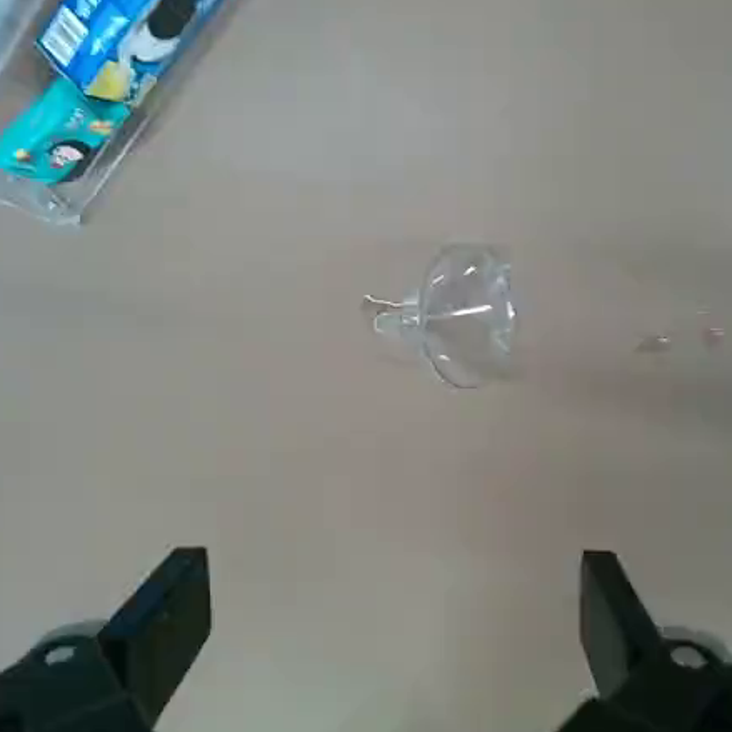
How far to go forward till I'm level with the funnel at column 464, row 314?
Around 40.3 cm
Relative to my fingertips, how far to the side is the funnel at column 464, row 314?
2.8 cm to the right
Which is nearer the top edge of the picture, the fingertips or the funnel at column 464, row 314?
The funnel at column 464, row 314
